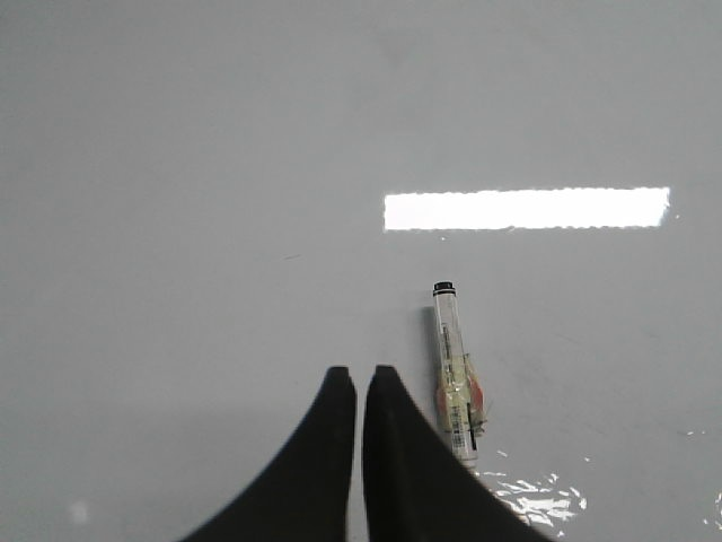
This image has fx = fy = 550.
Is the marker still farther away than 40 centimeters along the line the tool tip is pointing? No
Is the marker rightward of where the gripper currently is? Yes
